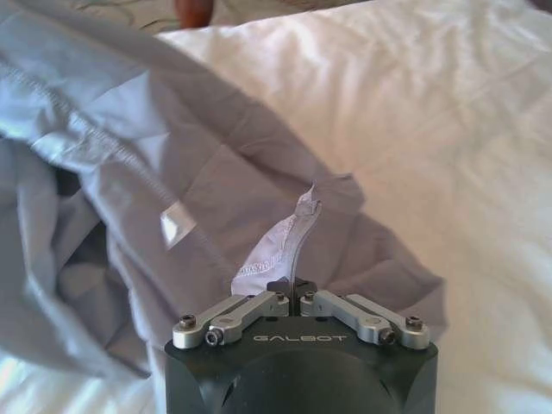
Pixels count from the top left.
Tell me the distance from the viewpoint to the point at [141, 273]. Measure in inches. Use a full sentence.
In this image, the depth of the point at [141, 273] is roughly 10.1 in.
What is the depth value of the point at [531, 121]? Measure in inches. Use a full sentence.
The camera depth at the point at [531, 121] is 24.7 in.
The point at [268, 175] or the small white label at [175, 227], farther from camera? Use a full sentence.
Of the point at [268, 175] and the small white label at [175, 227], the one sitting further away is the point at [268, 175].
